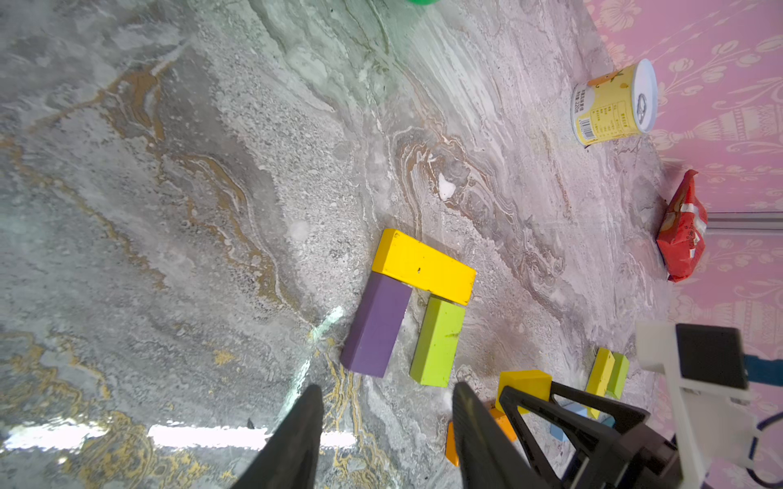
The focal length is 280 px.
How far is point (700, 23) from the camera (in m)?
0.334
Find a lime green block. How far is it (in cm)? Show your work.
Pixel: (444, 316)
Edge pixels: (418, 338), (456, 347)
Span in the image = √((456 - 418)² + (347 - 338)²) = 39 px
Real span ≈ 3.2 cm
Distance = focal length × real span / span in the image = 280 × 3.2 / 39 = 23.0 cm
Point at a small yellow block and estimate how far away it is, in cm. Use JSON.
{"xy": [604, 360], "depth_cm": 39.8}
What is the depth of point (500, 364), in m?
0.281
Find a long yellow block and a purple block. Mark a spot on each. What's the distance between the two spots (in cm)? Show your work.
Long yellow block: at (411, 262), depth ≈ 19.4 cm
Purple block: at (379, 316), depth ≈ 18.1 cm
Gap across the image ≈ 4.0 cm
Depth gap = 19.4 - 18.1 = 1.3 cm
Total distance = √(gap across the image² + depth gap²) = √(4.0² + 1.3²) = 4.2 cm
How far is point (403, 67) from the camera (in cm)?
20.2
